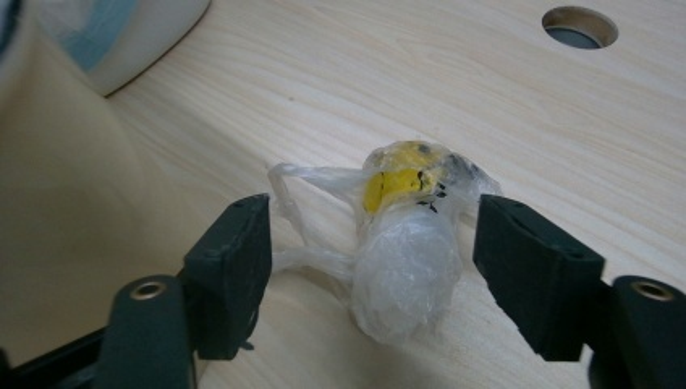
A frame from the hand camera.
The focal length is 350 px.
the crumpled plastic-wrapped scrap at column 405, row 243 distance from lens	0.093 metres
the surface at column 536, row 265 distance from lens	0.075 metres
the surface at column 630, row 23 distance from lens	0.246 metres
the surface at column 513, row 247 distance from lens	0.083 metres
